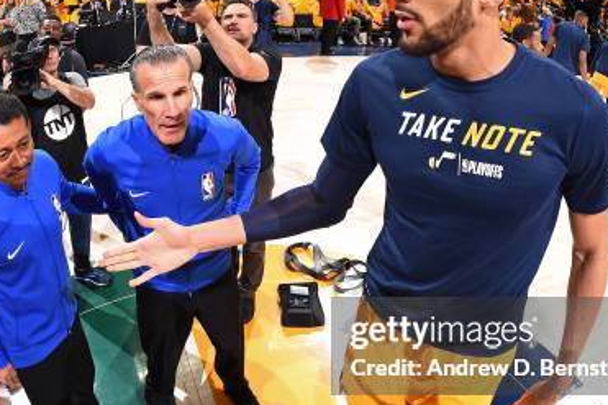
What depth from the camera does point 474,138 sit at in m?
1.77

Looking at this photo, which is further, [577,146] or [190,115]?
[190,115]

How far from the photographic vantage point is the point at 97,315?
13.3 feet

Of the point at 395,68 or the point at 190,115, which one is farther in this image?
the point at 190,115

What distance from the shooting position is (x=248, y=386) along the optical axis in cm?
340

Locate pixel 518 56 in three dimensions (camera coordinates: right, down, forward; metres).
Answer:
(0.56, -0.38, 1.80)

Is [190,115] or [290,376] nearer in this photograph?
[190,115]

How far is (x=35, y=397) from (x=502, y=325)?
1878 mm

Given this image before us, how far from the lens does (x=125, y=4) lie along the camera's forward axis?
10.2 meters

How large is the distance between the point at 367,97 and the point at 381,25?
30.4ft

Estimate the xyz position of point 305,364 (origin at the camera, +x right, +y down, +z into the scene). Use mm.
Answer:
(7, 955, 3832)

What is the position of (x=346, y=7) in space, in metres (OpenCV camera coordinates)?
(0.65, -3.07, 10.61)

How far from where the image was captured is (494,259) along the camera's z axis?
6.37ft

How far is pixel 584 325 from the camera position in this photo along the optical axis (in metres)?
2.10

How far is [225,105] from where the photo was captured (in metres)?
3.82

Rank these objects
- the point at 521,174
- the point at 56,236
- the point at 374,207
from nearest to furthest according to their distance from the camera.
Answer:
the point at 521,174, the point at 56,236, the point at 374,207

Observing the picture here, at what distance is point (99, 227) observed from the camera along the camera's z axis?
16.9ft

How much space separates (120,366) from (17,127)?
1802 millimetres

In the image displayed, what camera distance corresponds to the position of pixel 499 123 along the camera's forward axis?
1747mm

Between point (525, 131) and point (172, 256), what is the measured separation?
1002 mm

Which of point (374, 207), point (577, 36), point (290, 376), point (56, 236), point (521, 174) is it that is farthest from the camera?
point (577, 36)

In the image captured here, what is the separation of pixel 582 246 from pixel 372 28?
29.8ft

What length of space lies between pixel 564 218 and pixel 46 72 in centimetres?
417
